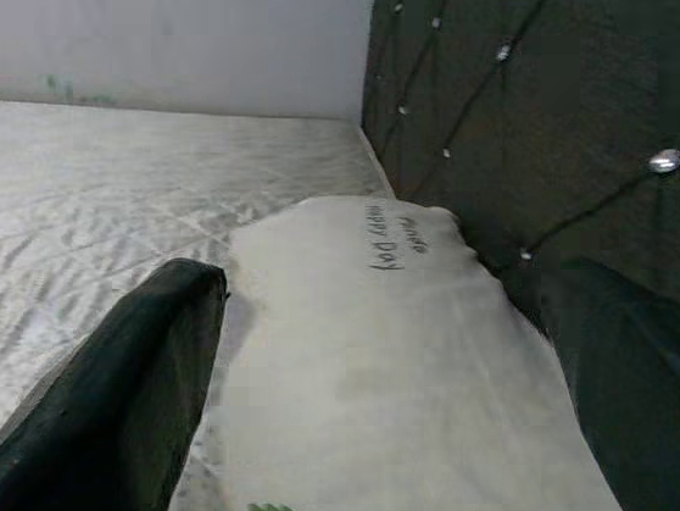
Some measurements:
Question: How much is the distance from the surface at (73, 83) to the surface at (460, 244), in mm?
Answer: Around 1197 mm.

Question: What's farther from the viewpoint: the surface at (424, 499) or the surface at (386, 77)?
Answer: The surface at (386, 77) is further away.

Question: Measure the straight-line distance from the surface at (386, 77) to the surface at (167, 210). Answer in mm.
Answer: About 564 mm.

Question: Given 820 mm, is the surface at (620, 145) nearer the camera than that? (Y/N)
Answer: Y

Question: Looking at this photo, what's the depth of the surface at (73, 83), in mm?
Answer: Around 1311 mm.

Question: Is the surface at (451, 64) set back farther from the camera than the surface at (460, 244)? (Y/N)
Answer: Y

Question: the depth at the surface at (167, 210), in mm?
Answer: Somewhere near 898 mm.

